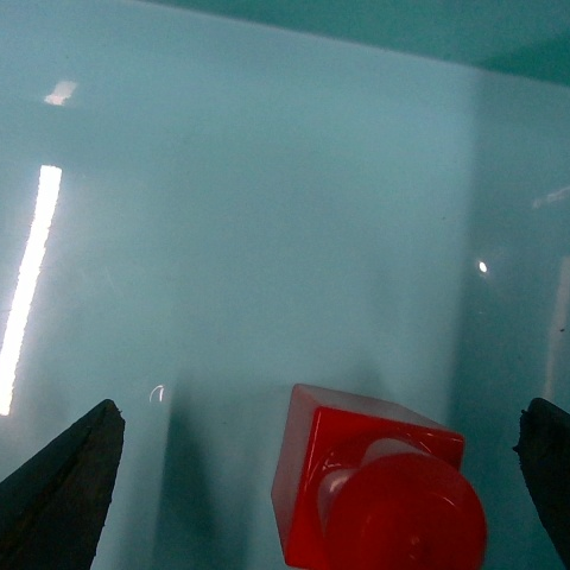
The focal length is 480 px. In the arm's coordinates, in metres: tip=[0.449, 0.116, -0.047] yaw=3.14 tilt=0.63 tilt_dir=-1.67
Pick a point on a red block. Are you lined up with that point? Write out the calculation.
Red block: pixel (379, 500)
Spot straight below the gripper: (314, 405)
Gap right in the image ≈ 0.005 m
Gap up in the image ≈ -0.011 m
Image right, in the arm's axes = (cos(yaw), sin(yaw)) = (cos(3.14), sin(3.14)) = (-1.000, 0.002)
Image up, in the arm's axes = (-sin(yaw), cos(yaw)) = (-0.002, -1.000)
Move = gap right * image right + gap up * image up = 0.005 * (-1.000, 0.002) + (-0.011) * (-0.002, -1.000) = (-0.005, 0.011) m
Goal = tip + move = (0.449, 0.116) + (-0.005, 0.011) = (0.444, 0.127) m
Distance to move = sqrt((-0.005)^2 + 0.011^2) = 0.012 m
Lined up (within 0.02 m)? 0.012 < 0.02, so yes
